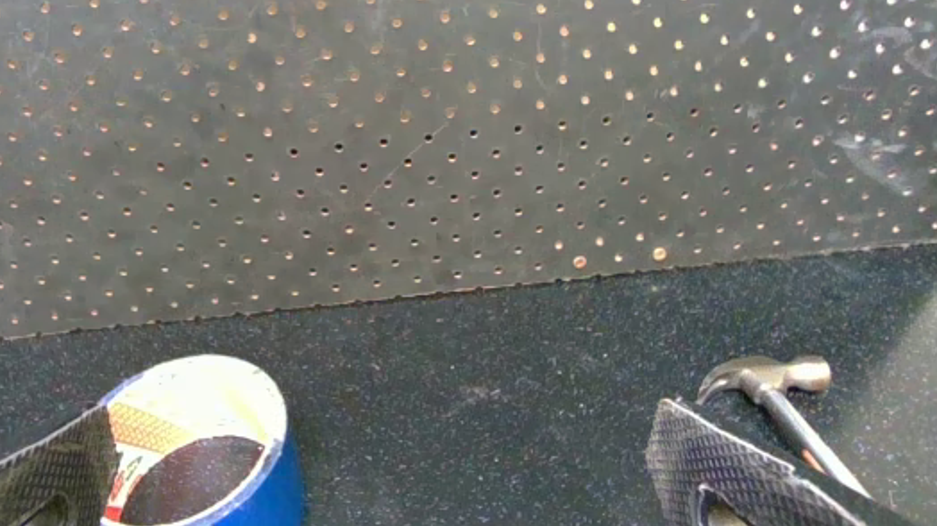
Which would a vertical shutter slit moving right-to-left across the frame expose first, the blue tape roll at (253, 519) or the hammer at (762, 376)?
the hammer
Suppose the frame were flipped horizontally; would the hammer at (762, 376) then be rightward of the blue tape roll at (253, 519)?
no
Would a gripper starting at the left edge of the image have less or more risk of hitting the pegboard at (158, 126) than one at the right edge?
more
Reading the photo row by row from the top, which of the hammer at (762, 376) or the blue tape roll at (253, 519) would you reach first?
the hammer
